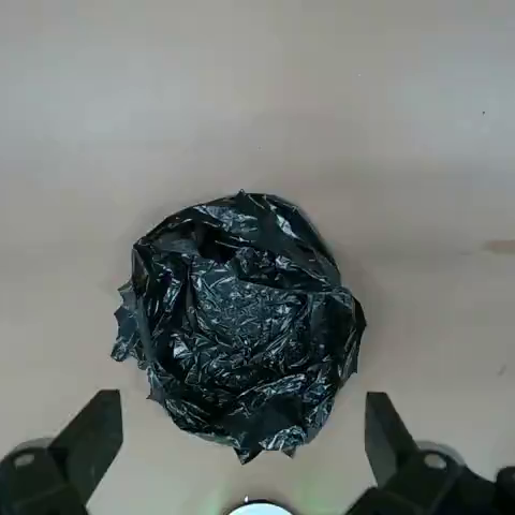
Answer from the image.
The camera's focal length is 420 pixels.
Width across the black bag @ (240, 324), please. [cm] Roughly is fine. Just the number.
36
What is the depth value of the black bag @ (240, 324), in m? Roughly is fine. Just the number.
0.61
